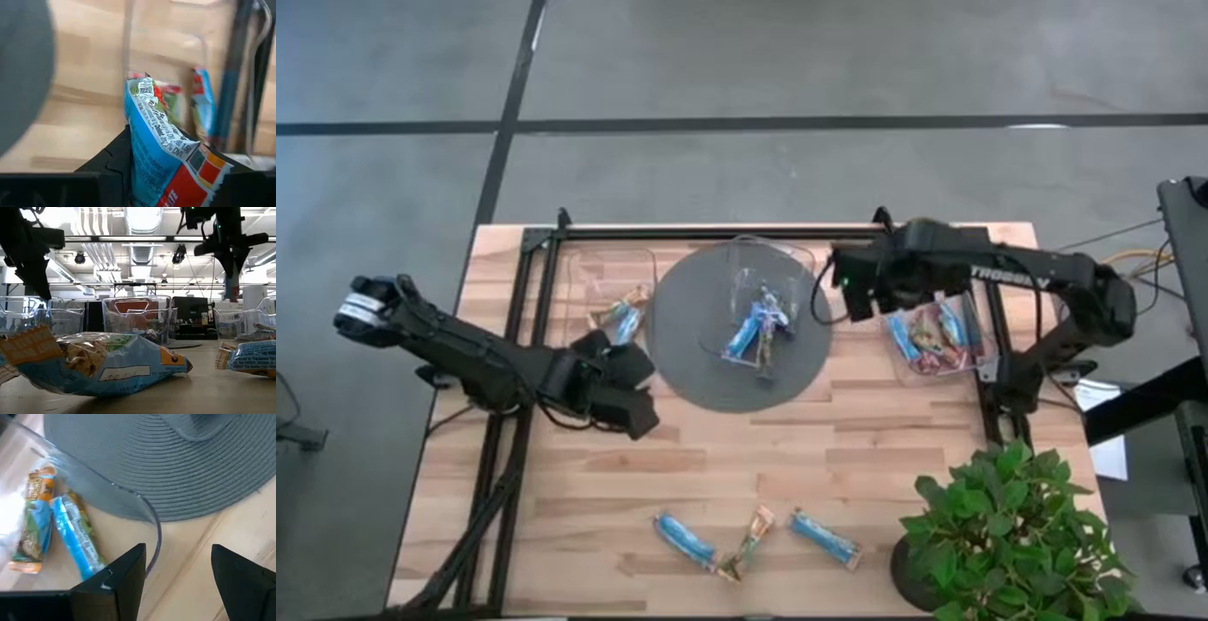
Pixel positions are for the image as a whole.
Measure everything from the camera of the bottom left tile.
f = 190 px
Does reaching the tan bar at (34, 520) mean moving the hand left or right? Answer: Left
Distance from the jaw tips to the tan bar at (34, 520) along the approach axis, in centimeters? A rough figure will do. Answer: 11 cm
